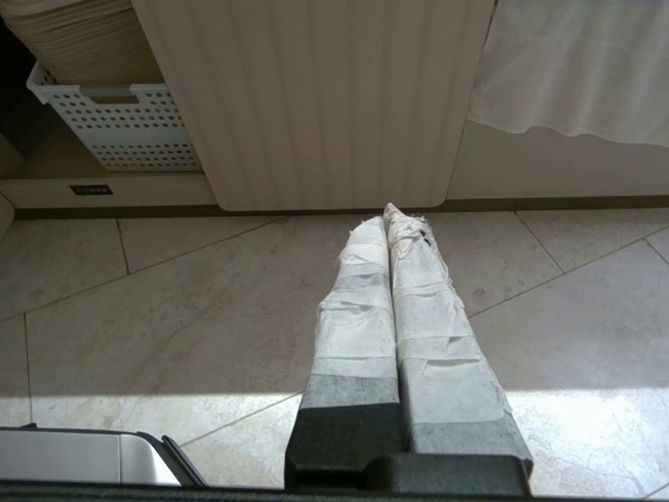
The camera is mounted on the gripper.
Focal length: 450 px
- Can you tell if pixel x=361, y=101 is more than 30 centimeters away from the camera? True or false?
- true
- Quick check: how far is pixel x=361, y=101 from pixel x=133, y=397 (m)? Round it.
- They're about 0.59 meters apart.
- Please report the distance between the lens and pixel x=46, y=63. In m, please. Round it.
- The camera is 0.71 meters from pixel x=46, y=63.
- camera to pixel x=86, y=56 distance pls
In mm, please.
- Depth: 698 millimeters.
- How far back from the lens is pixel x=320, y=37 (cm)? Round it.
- It's about 55 centimeters away.
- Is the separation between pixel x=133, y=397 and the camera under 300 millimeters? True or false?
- false
